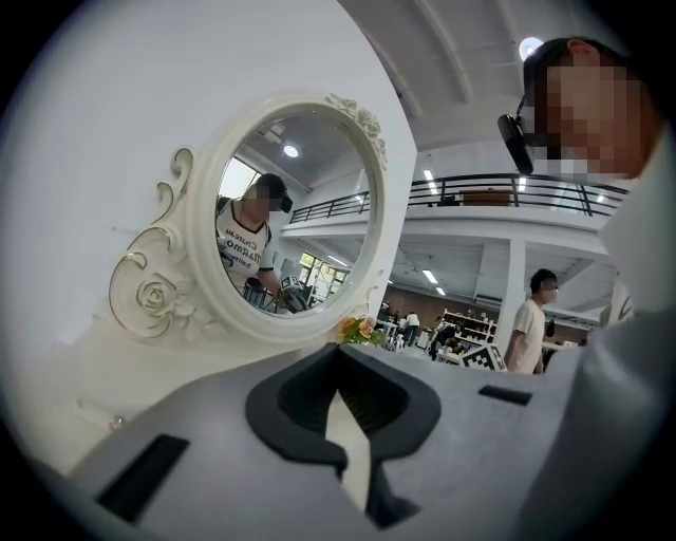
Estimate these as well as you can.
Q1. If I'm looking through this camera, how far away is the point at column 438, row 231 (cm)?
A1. About 223cm from the camera.

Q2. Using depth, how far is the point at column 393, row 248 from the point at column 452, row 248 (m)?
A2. The distance is about 2.83m.

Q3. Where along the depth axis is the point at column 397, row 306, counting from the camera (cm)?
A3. That's 597cm.

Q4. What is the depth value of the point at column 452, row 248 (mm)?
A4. 2652mm from the camera.

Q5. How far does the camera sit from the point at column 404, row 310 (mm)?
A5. That's 5850mm.

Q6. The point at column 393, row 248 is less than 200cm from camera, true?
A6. Yes

